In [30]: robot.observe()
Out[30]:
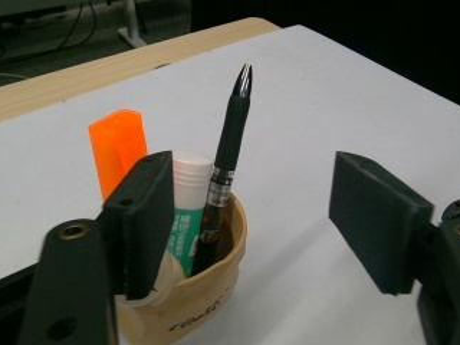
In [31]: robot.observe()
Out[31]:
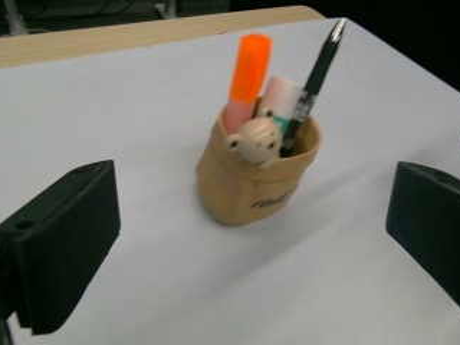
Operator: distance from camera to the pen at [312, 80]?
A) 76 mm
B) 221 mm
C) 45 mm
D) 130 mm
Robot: B
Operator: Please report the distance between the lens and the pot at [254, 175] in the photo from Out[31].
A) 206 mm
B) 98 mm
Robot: A
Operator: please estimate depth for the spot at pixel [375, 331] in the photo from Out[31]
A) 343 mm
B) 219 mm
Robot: B
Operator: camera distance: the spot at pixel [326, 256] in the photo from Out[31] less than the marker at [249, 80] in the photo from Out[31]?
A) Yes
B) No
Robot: B
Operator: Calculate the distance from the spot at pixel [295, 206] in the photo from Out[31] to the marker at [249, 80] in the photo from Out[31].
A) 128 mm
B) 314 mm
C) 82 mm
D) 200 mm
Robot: A
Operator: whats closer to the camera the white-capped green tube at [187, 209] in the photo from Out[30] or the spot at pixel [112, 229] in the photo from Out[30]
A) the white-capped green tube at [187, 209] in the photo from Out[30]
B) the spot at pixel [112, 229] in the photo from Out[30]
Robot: B
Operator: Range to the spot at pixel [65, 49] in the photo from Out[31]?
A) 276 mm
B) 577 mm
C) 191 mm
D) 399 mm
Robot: D
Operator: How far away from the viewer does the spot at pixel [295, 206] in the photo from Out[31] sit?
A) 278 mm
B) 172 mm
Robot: A
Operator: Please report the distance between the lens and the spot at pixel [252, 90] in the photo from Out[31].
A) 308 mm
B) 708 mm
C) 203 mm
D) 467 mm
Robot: C
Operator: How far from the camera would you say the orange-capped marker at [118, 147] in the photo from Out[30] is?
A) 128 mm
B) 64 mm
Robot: A
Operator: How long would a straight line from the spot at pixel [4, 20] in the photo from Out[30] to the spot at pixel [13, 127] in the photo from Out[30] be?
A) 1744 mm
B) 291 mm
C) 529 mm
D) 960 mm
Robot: A
